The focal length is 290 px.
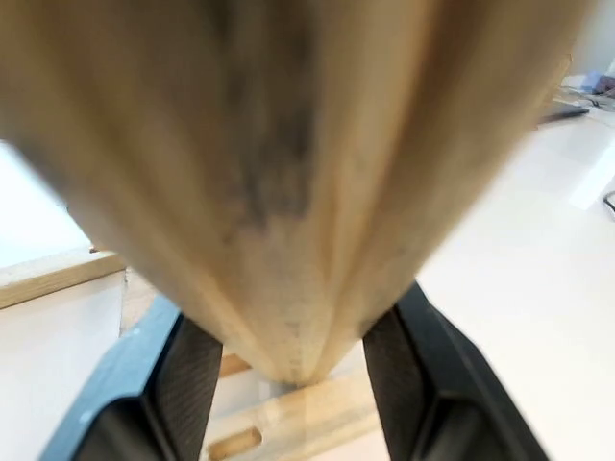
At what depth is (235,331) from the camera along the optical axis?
0.240ft

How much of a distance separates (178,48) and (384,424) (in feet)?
0.280

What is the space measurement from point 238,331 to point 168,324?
0.016 m

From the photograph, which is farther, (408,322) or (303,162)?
(408,322)

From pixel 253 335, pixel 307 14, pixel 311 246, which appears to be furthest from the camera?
pixel 253 335

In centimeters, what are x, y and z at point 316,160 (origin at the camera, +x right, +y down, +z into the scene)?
(0.2, -1.2, 4.1)

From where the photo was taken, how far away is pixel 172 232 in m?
0.050

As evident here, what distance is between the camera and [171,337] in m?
0.063

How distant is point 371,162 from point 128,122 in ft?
0.109

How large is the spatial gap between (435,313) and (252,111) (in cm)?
5.7

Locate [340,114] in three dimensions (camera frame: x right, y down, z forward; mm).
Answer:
(5, -17, 38)

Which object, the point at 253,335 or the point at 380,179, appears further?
the point at 253,335

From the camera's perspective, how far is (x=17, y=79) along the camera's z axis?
0.116 feet

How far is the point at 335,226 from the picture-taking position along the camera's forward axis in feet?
0.160

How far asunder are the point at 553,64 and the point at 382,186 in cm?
2.5

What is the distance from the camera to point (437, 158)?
0.139 ft

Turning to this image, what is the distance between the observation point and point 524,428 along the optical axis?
51mm

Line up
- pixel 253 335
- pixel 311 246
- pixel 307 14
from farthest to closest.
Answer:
pixel 253 335
pixel 311 246
pixel 307 14

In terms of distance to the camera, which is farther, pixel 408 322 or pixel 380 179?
pixel 408 322

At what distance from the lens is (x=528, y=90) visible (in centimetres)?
3.8

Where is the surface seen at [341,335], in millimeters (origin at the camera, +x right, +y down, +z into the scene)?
(10, 24, 78)

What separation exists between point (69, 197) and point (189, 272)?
0.022 meters

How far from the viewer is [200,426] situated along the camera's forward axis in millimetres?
72
